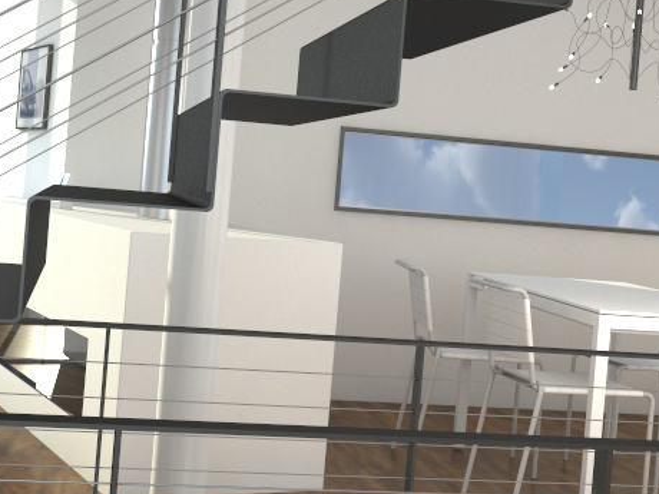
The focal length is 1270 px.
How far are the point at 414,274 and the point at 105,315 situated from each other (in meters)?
1.30

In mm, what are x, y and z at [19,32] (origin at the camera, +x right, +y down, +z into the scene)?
(-1667, -1157, 6826)

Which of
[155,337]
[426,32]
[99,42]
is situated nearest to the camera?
[426,32]

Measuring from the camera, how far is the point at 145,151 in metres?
5.15

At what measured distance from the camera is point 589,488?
3876 millimetres

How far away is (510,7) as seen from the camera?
185 cm

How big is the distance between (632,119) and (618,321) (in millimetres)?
2731

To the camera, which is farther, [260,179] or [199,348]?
[260,179]

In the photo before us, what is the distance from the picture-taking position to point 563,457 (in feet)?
17.0

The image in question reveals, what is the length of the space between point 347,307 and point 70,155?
149 centimetres

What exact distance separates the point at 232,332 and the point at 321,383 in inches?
63.4

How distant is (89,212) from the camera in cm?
522

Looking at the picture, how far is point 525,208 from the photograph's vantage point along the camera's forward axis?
639 centimetres

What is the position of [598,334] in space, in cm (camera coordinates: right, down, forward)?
(82, 26, 385)

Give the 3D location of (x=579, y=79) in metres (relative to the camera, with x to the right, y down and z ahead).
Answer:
(1.25, -0.84, 6.30)

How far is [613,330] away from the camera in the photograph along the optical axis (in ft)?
12.8

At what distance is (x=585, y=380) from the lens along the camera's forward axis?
14.2ft

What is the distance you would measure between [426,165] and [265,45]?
997mm

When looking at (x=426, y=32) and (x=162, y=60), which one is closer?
(x=426, y=32)

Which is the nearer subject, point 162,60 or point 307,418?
point 307,418

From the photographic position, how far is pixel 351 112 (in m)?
1.98

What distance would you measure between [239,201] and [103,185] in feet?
2.09

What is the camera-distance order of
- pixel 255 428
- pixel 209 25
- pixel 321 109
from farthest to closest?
pixel 209 25, pixel 321 109, pixel 255 428
